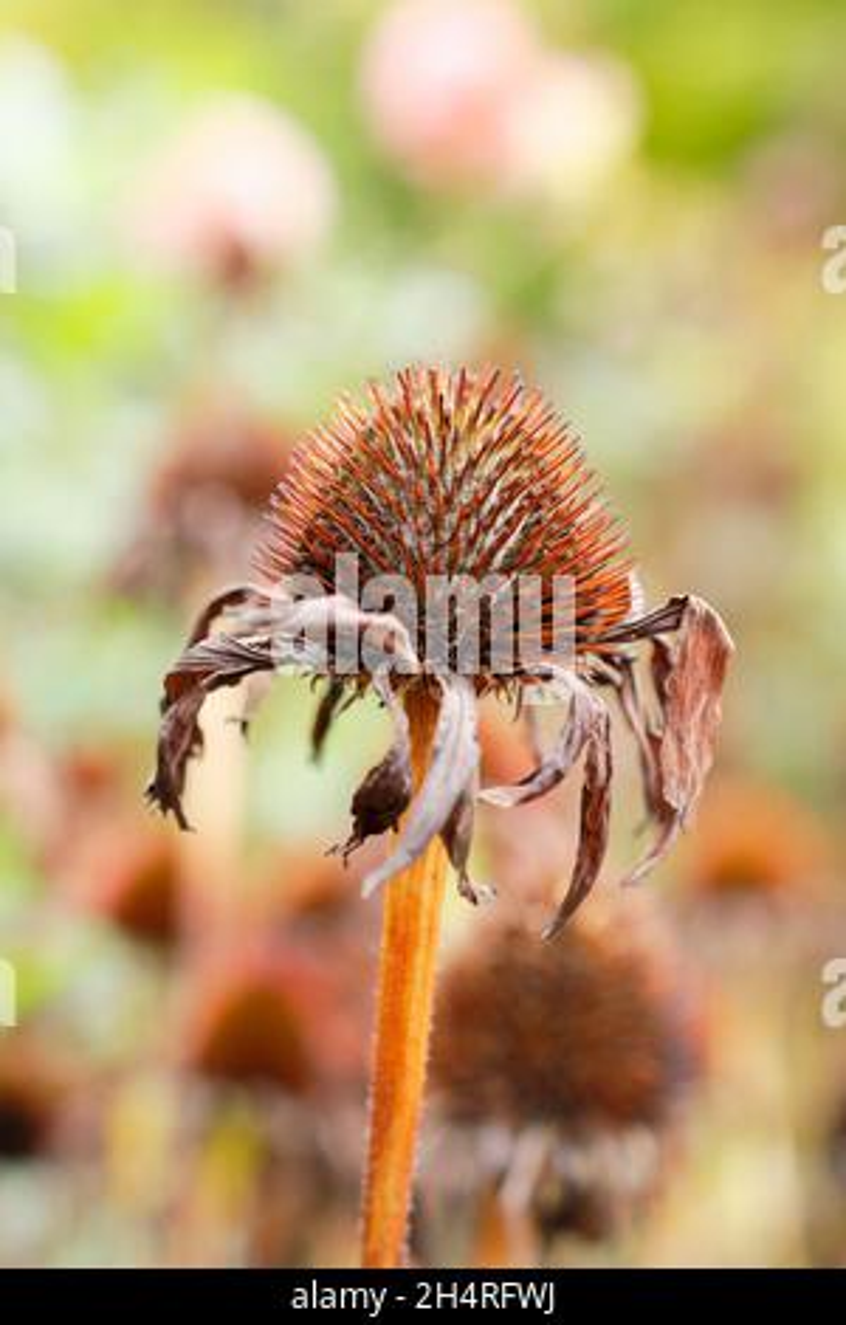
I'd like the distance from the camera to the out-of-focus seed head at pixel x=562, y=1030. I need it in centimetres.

Approximately 36.5 centimetres.

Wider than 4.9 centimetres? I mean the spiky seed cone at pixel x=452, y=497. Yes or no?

no

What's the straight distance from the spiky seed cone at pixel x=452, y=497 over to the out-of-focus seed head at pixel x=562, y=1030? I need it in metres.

I'd say 0.095 metres.

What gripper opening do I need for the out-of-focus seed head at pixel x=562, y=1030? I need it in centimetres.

I'd estimate 3.0 centimetres.

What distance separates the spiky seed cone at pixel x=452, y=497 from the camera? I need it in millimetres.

Close to 290 millimetres.

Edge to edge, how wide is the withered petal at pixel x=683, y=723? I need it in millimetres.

Approximately 5 millimetres.

